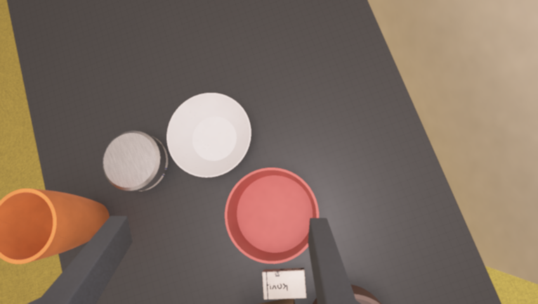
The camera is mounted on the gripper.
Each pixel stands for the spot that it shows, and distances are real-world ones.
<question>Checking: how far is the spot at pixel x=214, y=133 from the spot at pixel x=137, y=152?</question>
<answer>About 11 cm</answer>
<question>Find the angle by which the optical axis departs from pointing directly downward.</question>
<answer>About 11°</answer>
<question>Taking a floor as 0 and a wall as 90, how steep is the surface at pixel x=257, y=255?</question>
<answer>About 86°</answer>
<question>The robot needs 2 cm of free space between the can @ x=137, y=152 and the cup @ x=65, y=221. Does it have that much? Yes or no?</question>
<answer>Yes</answer>
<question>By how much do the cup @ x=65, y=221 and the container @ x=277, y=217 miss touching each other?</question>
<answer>About 17 cm</answer>
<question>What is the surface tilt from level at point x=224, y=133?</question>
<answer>About 0°</answer>
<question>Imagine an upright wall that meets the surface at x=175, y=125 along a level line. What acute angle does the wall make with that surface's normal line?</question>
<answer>About 53°</answer>
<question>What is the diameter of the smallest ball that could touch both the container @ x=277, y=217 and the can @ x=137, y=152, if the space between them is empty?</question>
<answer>About 11 cm</answer>
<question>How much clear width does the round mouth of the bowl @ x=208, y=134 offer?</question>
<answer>About 12 cm</answer>
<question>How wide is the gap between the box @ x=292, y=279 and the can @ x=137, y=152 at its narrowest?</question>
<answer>About 19 cm</answer>
